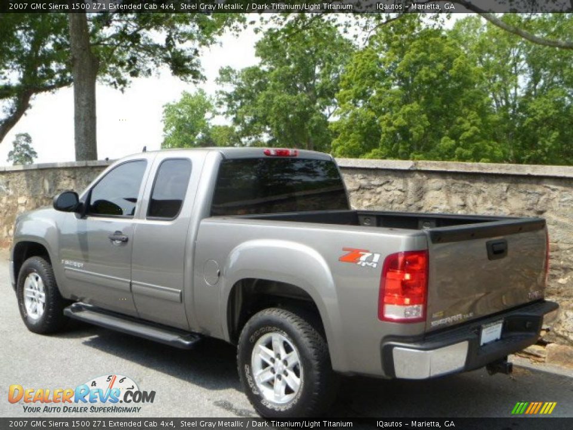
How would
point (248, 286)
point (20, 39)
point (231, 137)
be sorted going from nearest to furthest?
point (248, 286)
point (20, 39)
point (231, 137)

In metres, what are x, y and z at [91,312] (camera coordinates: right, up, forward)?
(-1.79, -0.90, 5.72)

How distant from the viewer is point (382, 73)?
139 ft

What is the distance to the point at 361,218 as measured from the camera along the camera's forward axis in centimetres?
594

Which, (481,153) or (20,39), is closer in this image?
(20,39)

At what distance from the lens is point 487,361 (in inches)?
153

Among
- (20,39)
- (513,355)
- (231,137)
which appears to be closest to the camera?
(513,355)

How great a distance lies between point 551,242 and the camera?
619 cm

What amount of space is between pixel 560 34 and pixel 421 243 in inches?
1271

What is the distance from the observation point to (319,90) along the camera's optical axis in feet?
174

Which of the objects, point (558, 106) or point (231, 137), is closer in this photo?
point (558, 106)

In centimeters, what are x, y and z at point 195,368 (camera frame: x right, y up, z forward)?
(-79, -133, 541)

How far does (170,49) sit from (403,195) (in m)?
11.2

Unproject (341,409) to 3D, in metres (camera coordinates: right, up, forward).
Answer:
(0.39, -1.39, 4.45)

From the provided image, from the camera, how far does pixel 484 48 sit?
164 ft

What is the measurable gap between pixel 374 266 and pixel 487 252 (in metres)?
0.84

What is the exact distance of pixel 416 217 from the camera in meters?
5.45

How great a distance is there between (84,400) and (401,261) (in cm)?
272

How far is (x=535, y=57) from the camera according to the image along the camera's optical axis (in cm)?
4934

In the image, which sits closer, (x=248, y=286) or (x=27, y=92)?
(x=248, y=286)

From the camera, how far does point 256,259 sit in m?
4.20

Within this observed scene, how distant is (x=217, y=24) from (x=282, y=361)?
14.7m

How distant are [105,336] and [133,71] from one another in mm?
11842
